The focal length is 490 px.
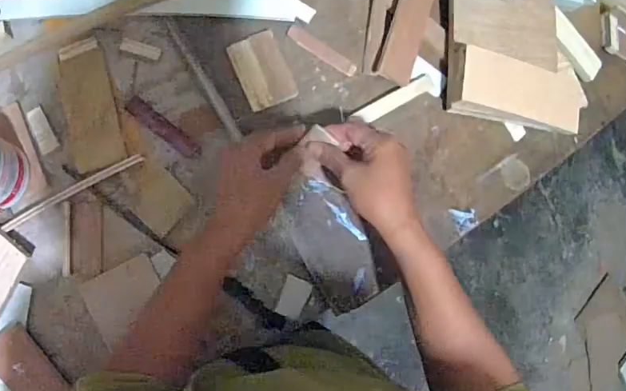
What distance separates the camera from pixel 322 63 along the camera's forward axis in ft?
1.81

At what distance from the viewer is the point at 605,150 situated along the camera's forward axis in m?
1.78

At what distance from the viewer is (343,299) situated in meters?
0.54

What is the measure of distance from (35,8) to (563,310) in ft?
6.17

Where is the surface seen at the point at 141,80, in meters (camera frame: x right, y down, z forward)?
(-0.201, -0.139, 0.546)

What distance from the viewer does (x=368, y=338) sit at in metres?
1.49

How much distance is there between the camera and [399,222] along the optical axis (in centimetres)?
41.5

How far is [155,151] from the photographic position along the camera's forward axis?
0.54m

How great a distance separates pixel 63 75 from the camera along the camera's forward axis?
52.2cm

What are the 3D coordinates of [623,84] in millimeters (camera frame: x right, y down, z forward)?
(512, -185, 672)

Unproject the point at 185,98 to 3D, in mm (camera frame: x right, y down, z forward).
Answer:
(-144, -112, 542)

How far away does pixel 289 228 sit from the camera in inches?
21.25

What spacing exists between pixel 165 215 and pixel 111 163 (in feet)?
0.28

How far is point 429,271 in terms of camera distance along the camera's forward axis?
40.4 cm
